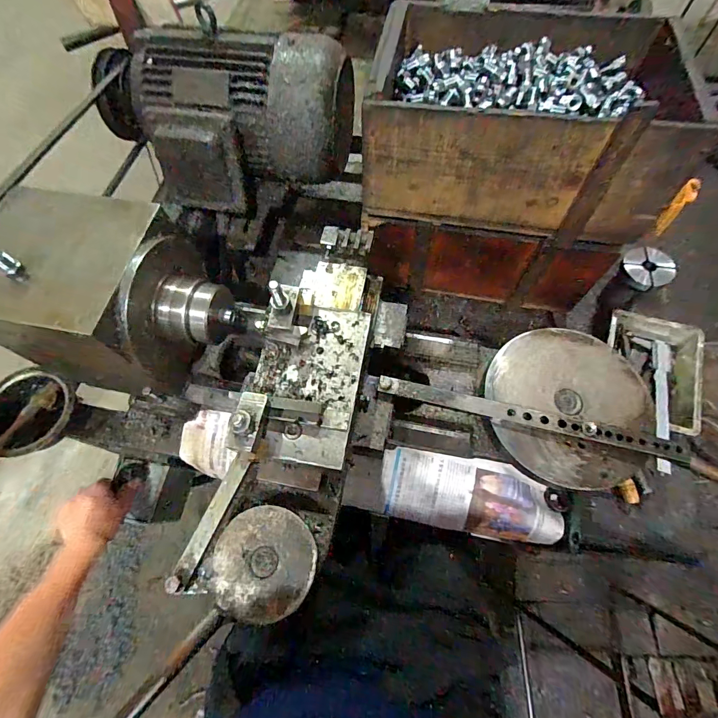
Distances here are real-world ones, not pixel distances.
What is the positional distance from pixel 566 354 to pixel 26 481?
1630 millimetres

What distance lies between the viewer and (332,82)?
0.53 meters

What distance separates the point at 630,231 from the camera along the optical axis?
49.0 centimetres

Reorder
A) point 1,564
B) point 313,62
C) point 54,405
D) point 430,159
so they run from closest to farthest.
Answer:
point 430,159 → point 313,62 → point 54,405 → point 1,564

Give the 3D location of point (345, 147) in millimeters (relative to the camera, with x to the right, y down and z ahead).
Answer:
(-22, -333, 615)

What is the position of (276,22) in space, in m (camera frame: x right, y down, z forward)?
(-0.236, -0.966, 1.113)

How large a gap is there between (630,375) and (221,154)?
1.938 feet

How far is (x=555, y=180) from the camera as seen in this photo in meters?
0.45

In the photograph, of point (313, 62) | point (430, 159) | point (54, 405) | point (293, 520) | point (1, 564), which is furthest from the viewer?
point (1, 564)

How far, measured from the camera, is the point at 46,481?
131.0 centimetres

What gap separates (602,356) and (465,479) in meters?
0.23

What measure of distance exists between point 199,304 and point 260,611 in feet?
0.98

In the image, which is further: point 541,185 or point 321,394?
point 541,185

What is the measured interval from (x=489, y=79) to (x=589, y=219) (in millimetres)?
199

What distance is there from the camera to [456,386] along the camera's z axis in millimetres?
522

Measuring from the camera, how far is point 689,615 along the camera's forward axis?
0.55 metres

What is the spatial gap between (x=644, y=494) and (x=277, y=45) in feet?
2.59

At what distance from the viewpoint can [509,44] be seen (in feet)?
1.70

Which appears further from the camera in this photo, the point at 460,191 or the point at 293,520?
the point at 460,191

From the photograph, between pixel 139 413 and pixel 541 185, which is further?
pixel 139 413

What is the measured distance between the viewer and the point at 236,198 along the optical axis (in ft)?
1.92

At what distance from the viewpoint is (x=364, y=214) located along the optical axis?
555 millimetres

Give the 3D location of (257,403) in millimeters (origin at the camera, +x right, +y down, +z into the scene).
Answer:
(-96, 43, 370)
